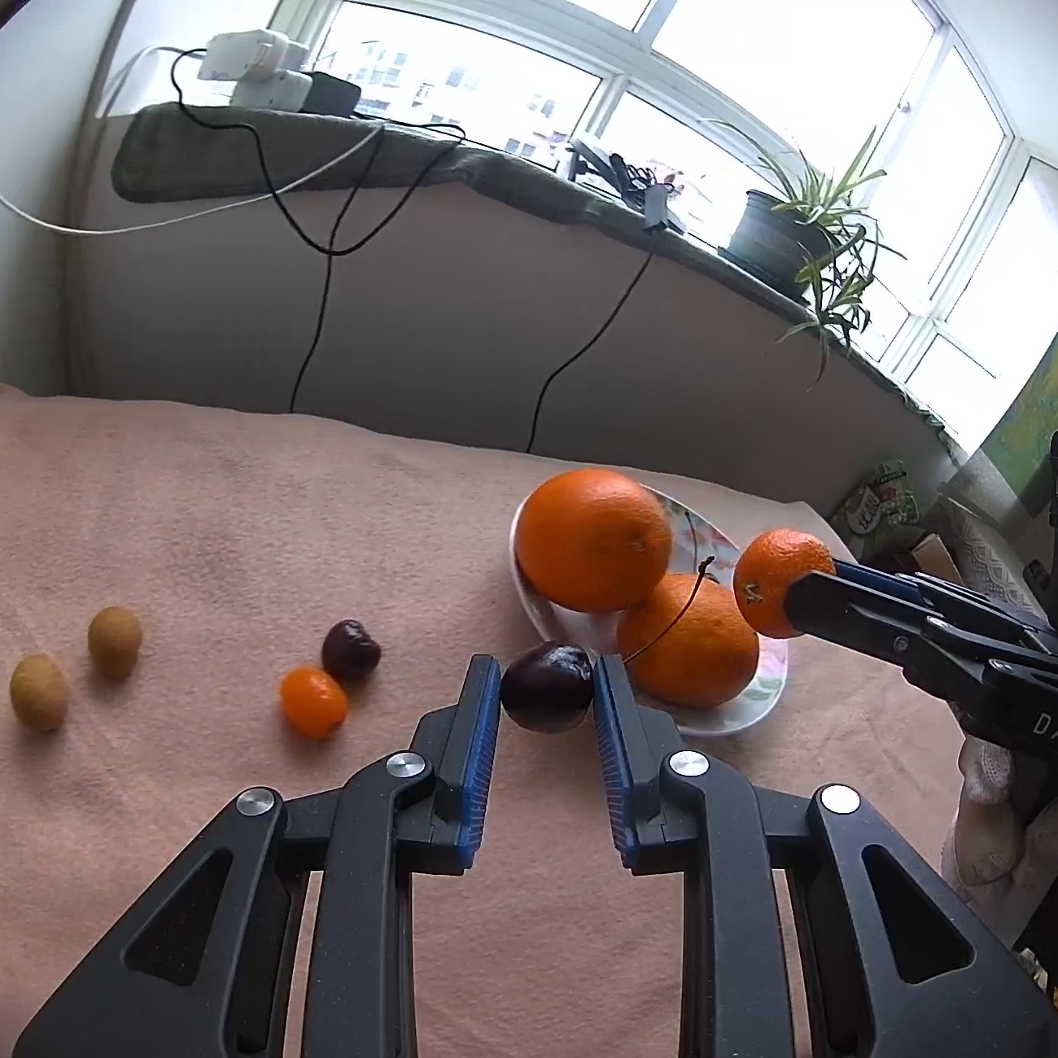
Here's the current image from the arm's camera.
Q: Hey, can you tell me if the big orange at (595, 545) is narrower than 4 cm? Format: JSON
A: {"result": false}
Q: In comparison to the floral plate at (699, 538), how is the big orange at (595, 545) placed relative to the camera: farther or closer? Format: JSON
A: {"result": "closer"}
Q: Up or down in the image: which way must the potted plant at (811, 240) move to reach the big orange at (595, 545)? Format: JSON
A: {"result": "down"}
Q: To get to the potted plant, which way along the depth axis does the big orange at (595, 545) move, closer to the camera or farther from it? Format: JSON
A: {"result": "farther"}
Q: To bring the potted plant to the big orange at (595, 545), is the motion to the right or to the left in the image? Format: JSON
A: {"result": "left"}
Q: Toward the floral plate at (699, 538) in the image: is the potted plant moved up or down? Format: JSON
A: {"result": "down"}
